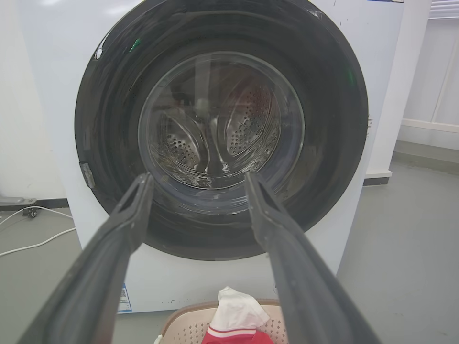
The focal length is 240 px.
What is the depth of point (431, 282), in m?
0.68
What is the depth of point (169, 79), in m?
0.40
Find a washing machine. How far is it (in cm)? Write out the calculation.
Location: (200, 91)
Edges: (56, 156), (368, 156)
Apparent size = 368 - 56 = 312 px
Physical size: about 59.8 cm
Depth = focal length * physical size / apparent size = 240 * 59.8 / 312 = 46.0 cm
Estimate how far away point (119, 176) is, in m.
0.42
